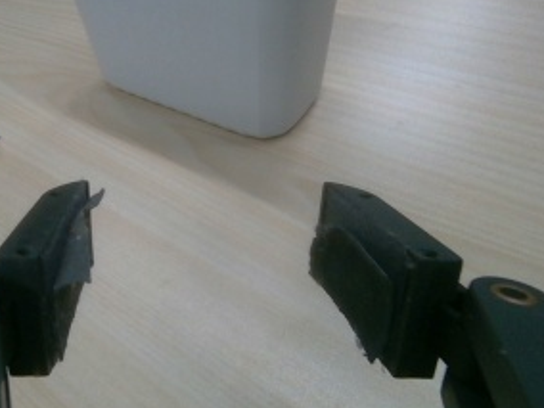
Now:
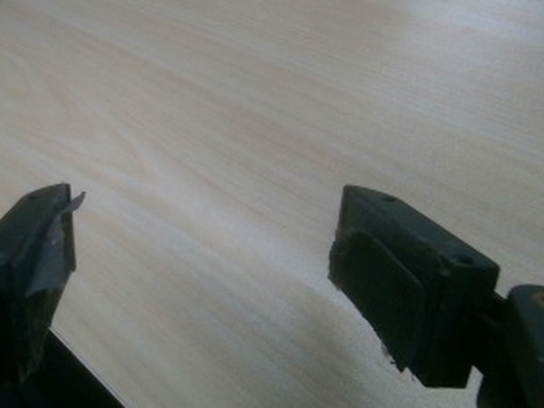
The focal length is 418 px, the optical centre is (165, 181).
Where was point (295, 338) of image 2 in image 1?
out of view
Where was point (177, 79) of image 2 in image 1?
hidden
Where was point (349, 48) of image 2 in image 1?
[195, 332]
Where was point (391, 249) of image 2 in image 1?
on the gripper
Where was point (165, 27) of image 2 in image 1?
hidden
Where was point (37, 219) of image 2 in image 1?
on the gripper
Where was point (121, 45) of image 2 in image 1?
out of view
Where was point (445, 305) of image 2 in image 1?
on the gripper
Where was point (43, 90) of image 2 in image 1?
out of view
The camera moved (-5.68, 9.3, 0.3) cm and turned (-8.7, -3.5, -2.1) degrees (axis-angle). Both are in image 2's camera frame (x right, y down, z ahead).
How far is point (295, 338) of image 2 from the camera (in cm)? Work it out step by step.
In image 1: out of view, so can't triangulate
Estimated depth ~ 12.0 cm
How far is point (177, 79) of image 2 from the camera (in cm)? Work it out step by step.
In image 1: hidden, so can't triangulate
Estimated depth ~ 18.6 cm
